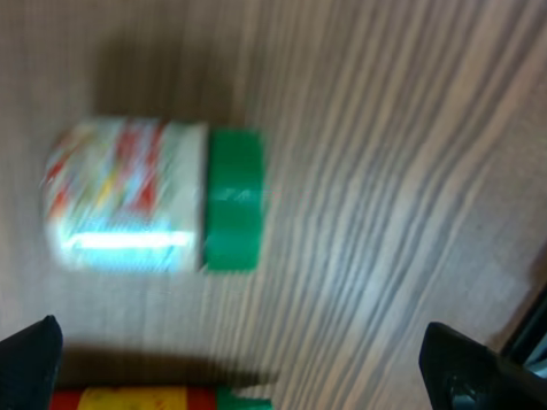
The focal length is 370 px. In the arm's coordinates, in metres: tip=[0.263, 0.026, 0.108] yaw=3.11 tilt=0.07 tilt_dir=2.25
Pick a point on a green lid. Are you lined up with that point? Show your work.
Green lid: pixel (236, 147)
Where the gripper would land: (235, 218)
Gap right in the image ≈ 0.001 m
Gap up in the image ≈ 0.021 m
Image right, in the arm's axes = (cos(yaw), sin(yaw)) = (cos(3.11), sin(3.11)) = (-1.000, 0.032)
Image up, in the arm's axes = (-sin(yaw), cos(yaw)) = (-0.032, -1.000)
Move = gap right × image right + gap up × image up = 0.001 × (-1.000, 0.032) + 0.021 × (-0.032, -1.000) = (-0.002, -0.021) m
Target = tip + move = (0.263, 0.026) + (-0.002, -0.021) = (0.261, 0.005) m
Distance to move = √((-0.002)² + (-0.021)²) = 0.021 m
Lined up (within 0.02 m)? 0.021 ≥ 0.02, so no
